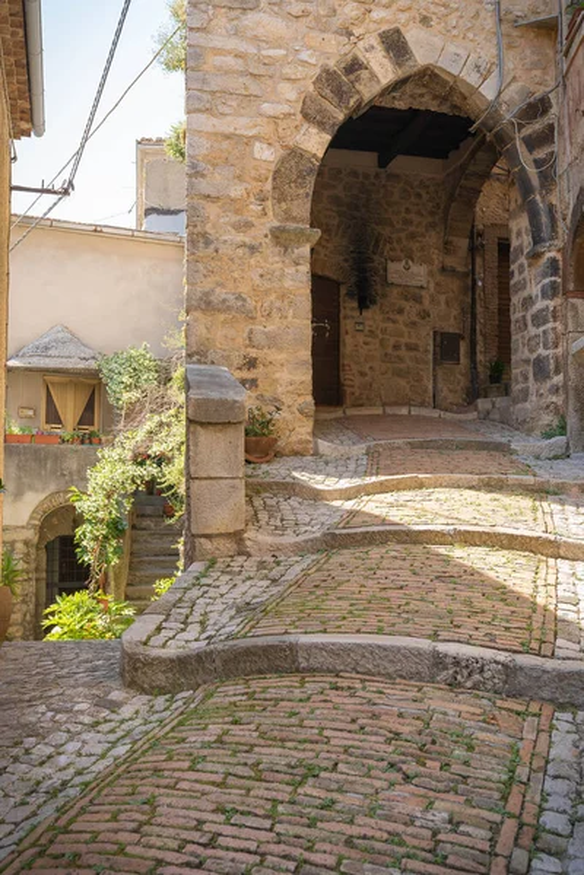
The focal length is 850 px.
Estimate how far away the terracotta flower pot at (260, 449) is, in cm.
785.5
